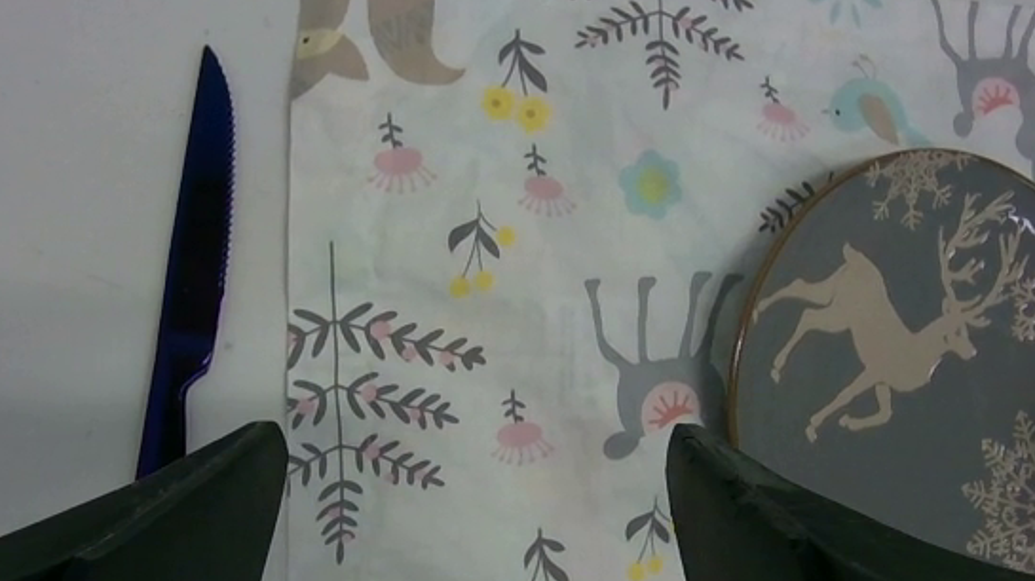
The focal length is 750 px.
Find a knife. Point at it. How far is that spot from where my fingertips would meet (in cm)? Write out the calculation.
Where the fingertips would meet: pixel (471, 439), depth ≈ 14.9 cm
Knife: pixel (198, 261), depth ≈ 26.3 cm
Forward = object depth - fingertip depth = 26.3 - 14.9 = 11.4 cm
Right of the fingertips ≈ -10.2 cm
Down from the fingertips ≈ -5.1 cm
Straight-line distance = √(forward² + right² + down²) = √(11.4² + (-10.2)² + (-5.1)²) = 16.1 cm
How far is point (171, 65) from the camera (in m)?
0.262
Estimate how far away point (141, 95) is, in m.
0.259
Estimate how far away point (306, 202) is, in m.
0.271
